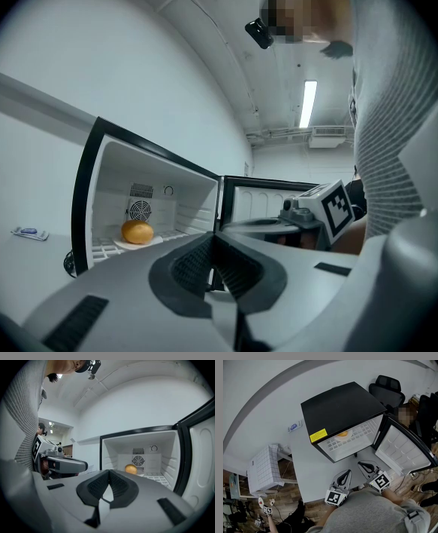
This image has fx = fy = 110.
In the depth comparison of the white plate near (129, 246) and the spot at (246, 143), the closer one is the white plate near (129, 246).
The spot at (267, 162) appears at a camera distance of 3.32 m.
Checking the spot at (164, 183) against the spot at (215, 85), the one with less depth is the spot at (164, 183).
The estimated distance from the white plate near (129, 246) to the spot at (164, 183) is 0.29 m.
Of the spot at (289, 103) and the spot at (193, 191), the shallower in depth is the spot at (193, 191).
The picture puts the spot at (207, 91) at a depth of 1.41 m.
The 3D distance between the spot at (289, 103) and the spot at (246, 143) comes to 1.43 m.
